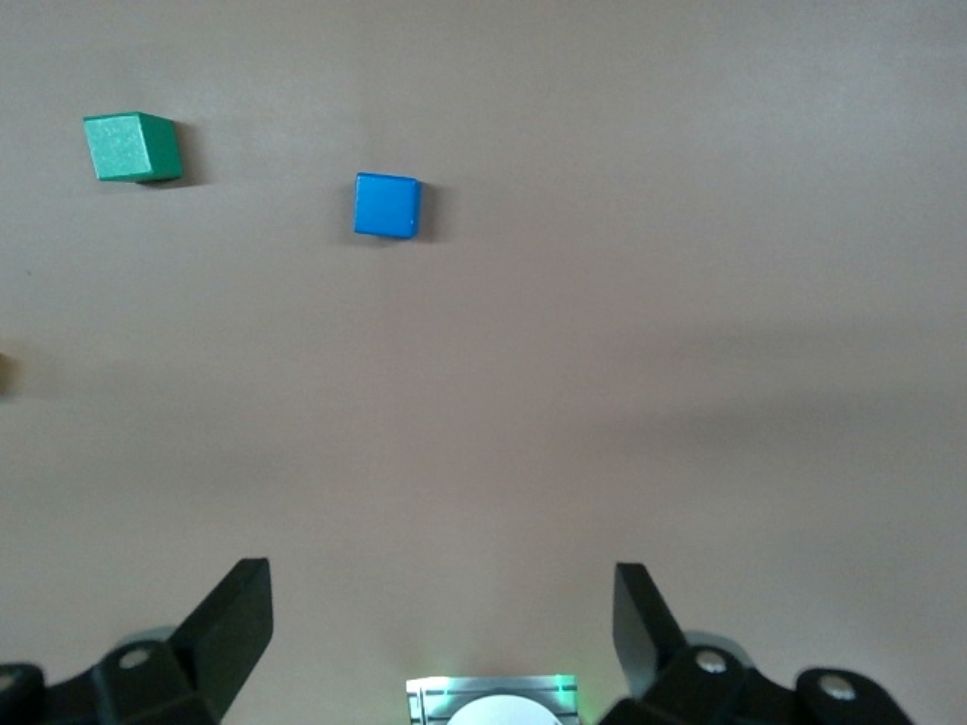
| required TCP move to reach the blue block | left by 68 millimeters, up by 152 millimeters, forward by 345 millimeters |
